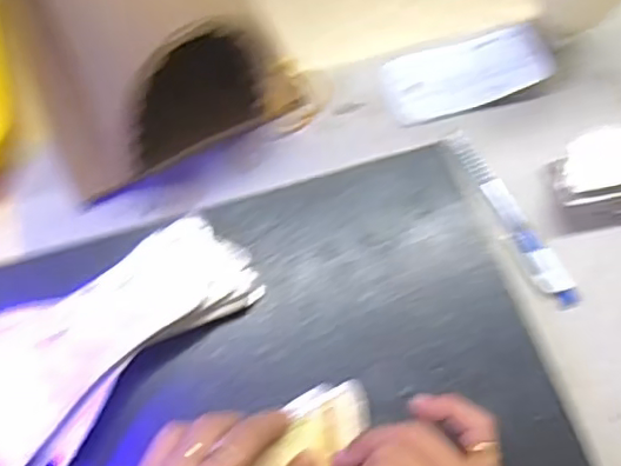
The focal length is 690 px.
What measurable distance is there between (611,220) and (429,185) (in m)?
0.123

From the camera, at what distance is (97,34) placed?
42.7 centimetres

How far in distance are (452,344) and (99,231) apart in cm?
23.3

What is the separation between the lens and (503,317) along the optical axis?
1.329ft

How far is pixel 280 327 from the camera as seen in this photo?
1.313ft

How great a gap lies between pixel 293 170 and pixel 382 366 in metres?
0.153

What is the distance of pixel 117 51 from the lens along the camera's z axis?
1.387 ft

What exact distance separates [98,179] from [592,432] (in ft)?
1.101

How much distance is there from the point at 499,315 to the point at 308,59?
0.722ft

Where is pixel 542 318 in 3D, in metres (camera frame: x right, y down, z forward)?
(0.141, 0.052, 0.422)

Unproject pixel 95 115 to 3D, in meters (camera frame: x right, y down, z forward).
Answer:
(-0.136, -0.074, 0.434)

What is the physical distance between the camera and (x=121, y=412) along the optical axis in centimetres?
36.7

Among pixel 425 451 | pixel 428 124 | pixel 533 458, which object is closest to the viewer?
pixel 425 451

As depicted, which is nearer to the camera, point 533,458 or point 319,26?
point 533,458

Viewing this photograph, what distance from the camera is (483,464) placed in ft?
1.079

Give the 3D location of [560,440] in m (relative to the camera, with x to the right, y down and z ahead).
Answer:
(0.137, 0.114, 0.376)

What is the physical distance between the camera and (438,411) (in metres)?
0.341

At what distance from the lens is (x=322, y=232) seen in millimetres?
418

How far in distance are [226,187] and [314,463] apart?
0.191 meters

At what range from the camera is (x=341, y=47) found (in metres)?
0.499

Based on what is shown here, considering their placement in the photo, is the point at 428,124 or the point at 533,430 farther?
the point at 428,124

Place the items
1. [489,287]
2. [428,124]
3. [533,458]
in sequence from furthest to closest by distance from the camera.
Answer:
[428,124] > [489,287] > [533,458]

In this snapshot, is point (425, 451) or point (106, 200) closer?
point (425, 451)
